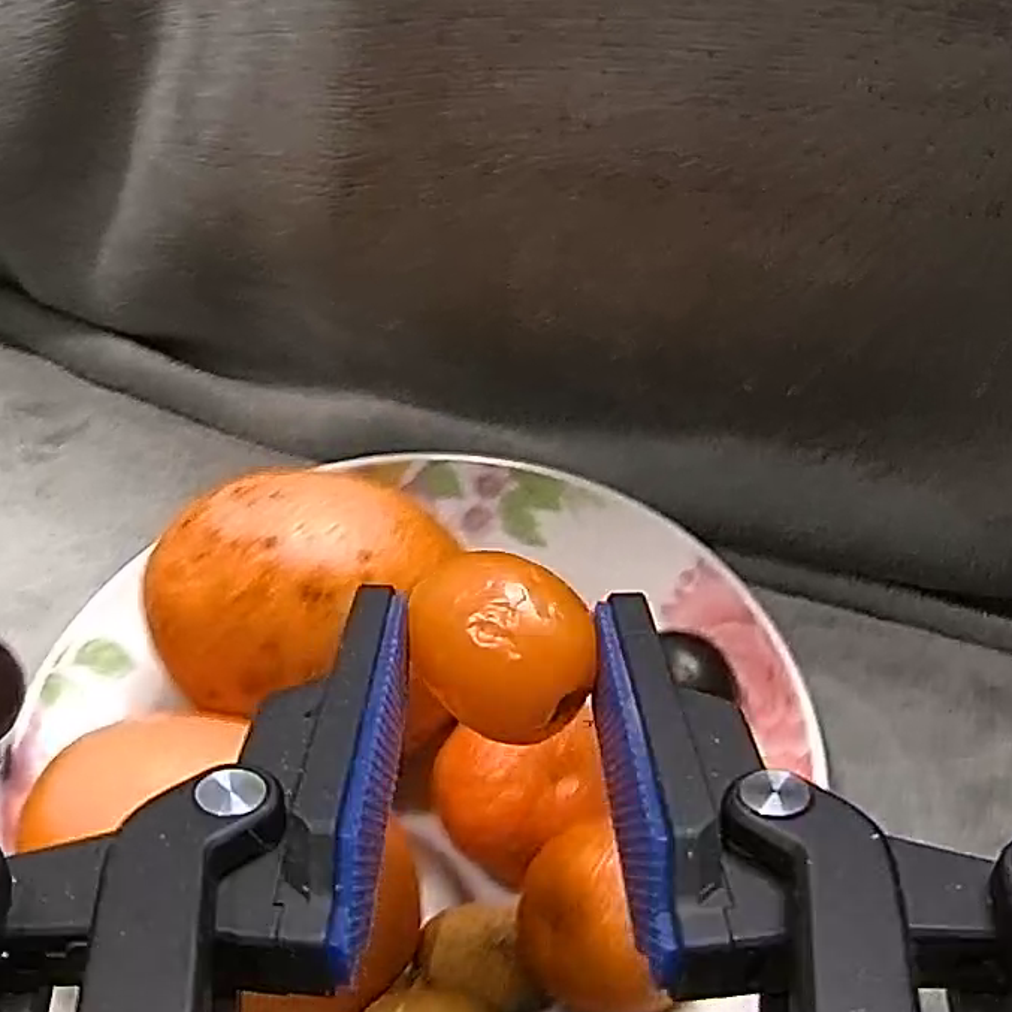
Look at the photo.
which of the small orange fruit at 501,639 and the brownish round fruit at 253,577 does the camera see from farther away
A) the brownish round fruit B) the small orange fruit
A)
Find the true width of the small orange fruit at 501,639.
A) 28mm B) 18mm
A)
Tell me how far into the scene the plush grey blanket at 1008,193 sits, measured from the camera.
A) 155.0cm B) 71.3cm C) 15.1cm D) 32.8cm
C)
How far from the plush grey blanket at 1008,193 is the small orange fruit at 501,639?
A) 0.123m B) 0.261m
A)
